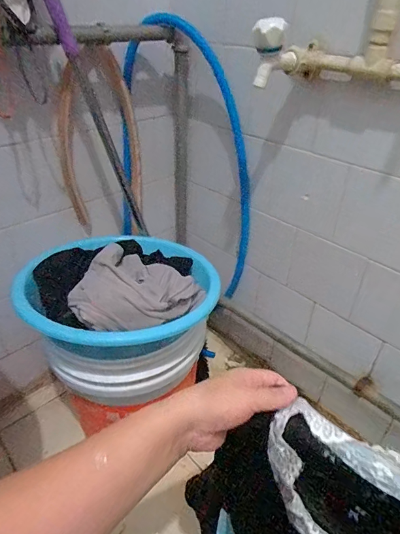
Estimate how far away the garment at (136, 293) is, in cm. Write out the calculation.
Endpoints: (67, 295), (205, 295)
True span ≈ 21.5 cm
Span in pixels = 205 − 67 = 138 px
Focal length ≈ 370 px
Depth = focal length × true span ÷ span in pixels = 370 × 21.5 ÷ 138 = 57.6 cm
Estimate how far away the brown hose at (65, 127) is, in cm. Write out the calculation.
Endpoints: (75, 56), (88, 228)
True span ≈ 35.2 cm
Span in pixels = √((88 − 75)² + (228 − 56)²) = 172 px
Depth = focal length × true span ÷ span in pixels = 370 × 35.2 ÷ 172 = 75.7 cm
